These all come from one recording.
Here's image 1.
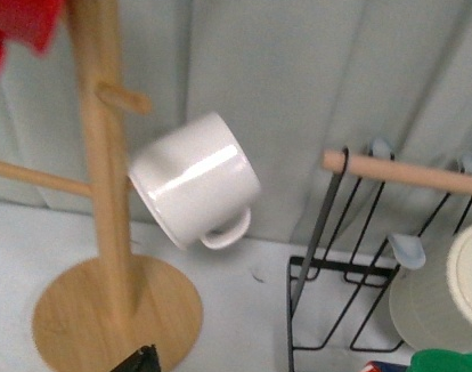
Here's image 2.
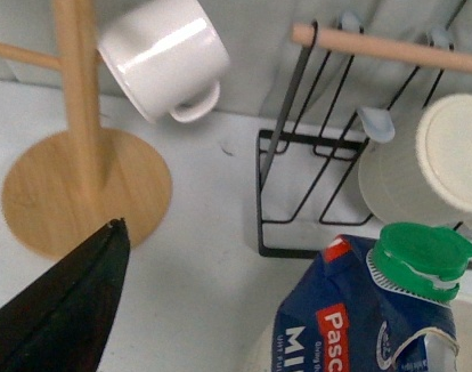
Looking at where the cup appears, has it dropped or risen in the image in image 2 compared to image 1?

risen

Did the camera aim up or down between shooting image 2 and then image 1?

up

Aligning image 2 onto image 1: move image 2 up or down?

down

